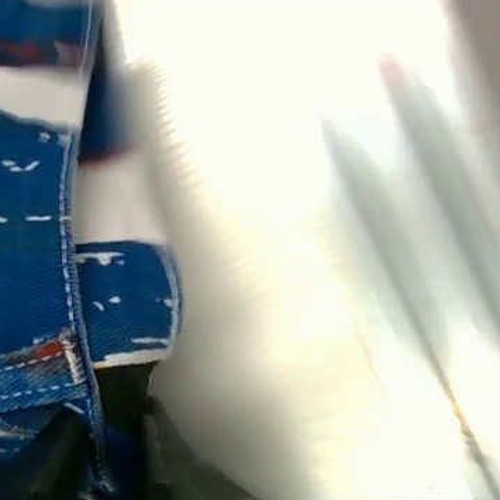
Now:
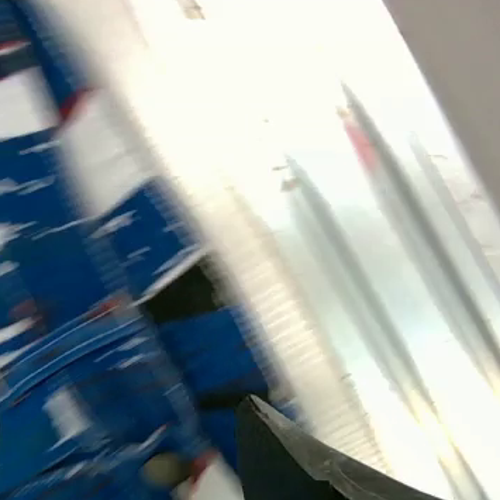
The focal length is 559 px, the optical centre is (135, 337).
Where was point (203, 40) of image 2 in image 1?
out of view
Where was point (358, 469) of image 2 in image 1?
on the gripper
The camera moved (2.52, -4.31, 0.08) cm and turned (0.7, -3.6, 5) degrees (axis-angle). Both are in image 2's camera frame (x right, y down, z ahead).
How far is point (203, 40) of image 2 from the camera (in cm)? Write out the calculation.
Match in image 1: out of view, so can't triangulate
Depth by eye ~ 20.6 cm
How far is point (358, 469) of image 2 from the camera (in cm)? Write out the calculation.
Match in image 1: it moves with the camera, so can't triangulate
Depth by eye ~ 9.3 cm
